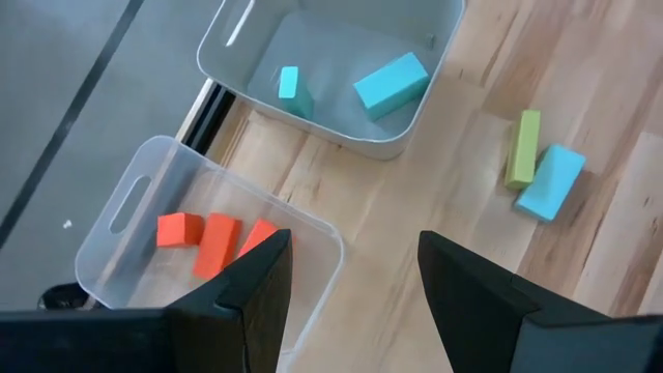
If the robot grabbed at the view's centre and missed the yellow-green block seen at column 521, row 164, which way should the next attempt move, left or right?

right

Would the light blue bar block seen at column 295, row 97 have to move leftward in the image to sit directly above or below the red-orange block seen at column 180, row 226?

yes

If the image centre were the origin and the x-axis pointed right, would the red-orange block seen at column 180, row 226's x value be positive or negative?

negative

Counting items across the picture from one side, which side, left or right, should you count from for the yellow-green block seen at column 521, row 164 to be counted after the light blue bar block seen at column 295, row 97?

left

Reading the photo as a north-up map, which of the yellow-green block seen at column 521, row 164 or the light blue bar block seen at column 295, row 97 would you reach first when walking in from its northern edge?

the light blue bar block

